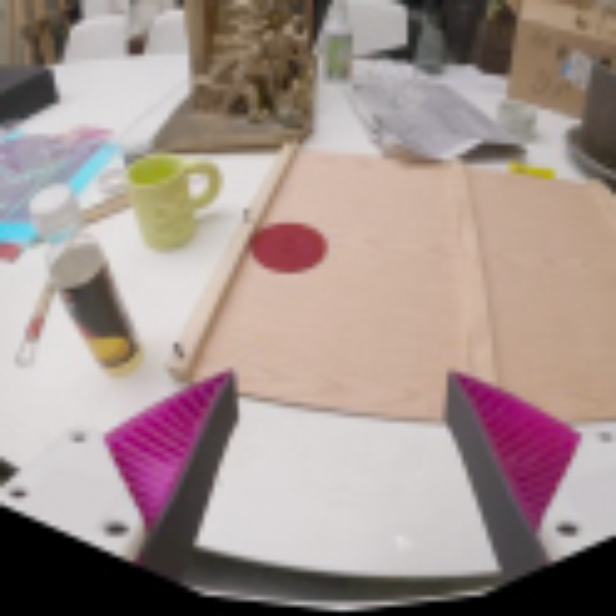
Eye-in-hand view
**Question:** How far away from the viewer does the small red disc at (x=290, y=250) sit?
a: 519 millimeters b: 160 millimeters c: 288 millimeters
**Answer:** a

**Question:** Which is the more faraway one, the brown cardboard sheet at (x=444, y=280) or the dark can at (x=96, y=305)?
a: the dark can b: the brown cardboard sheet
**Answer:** b

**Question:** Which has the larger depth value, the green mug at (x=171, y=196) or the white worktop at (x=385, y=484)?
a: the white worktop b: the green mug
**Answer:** b

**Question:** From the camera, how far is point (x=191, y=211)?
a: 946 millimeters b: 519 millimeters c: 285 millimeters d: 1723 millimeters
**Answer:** b

